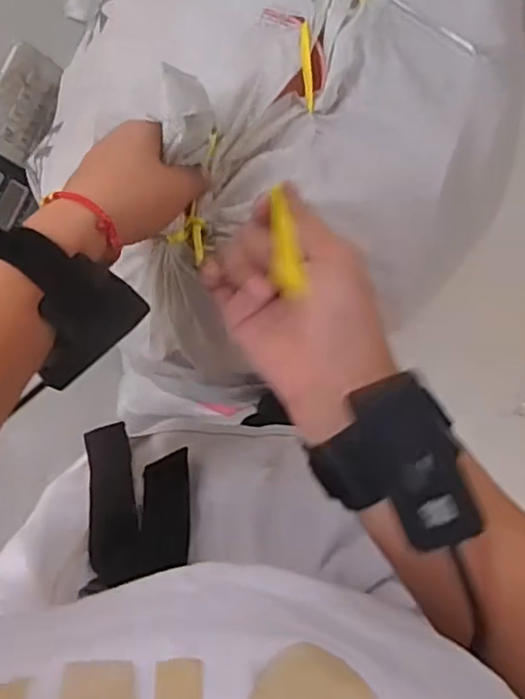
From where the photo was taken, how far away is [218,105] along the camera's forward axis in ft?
1.360

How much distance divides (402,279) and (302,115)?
0.419 ft

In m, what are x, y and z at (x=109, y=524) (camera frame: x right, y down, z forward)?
(-0.091, 0.101, 0.385)

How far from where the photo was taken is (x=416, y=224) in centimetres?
43.6

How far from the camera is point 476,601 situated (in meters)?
0.296

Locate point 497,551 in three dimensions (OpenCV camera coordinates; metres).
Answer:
(0.100, 0.085, 0.306)

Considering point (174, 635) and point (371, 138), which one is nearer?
point (174, 635)

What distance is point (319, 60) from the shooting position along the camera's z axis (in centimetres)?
42.3

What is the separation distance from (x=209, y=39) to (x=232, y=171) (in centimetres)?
11.0

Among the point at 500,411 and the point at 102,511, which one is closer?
the point at 102,511

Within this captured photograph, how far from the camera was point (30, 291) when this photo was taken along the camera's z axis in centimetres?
27.9

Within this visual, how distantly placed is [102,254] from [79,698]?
0.605 ft

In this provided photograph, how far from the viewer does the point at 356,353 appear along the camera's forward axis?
315mm

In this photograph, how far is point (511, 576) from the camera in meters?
0.308

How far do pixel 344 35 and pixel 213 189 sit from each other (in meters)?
0.136

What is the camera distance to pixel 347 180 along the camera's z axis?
0.425 metres

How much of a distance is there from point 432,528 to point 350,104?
0.281 meters

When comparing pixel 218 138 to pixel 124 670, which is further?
pixel 218 138

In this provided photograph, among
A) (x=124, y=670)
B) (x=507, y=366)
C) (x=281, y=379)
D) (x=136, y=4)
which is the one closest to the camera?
(x=124, y=670)

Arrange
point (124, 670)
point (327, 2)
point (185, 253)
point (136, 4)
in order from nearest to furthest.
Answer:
point (124, 670), point (185, 253), point (327, 2), point (136, 4)

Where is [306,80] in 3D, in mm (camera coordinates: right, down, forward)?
(29, -181, 420)

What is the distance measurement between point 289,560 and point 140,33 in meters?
0.380

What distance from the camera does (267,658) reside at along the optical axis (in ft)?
0.759
